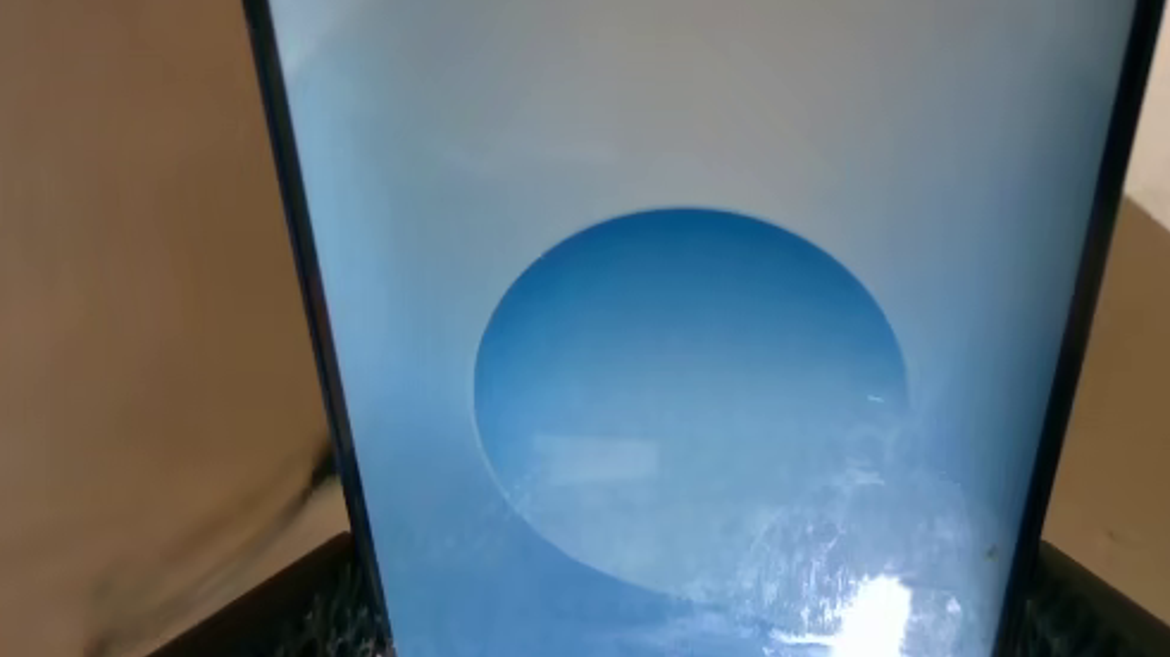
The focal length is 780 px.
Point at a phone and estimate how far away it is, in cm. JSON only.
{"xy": [701, 124], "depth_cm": 6.8}
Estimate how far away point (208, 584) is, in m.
0.318
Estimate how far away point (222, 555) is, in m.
0.306
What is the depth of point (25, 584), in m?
0.235
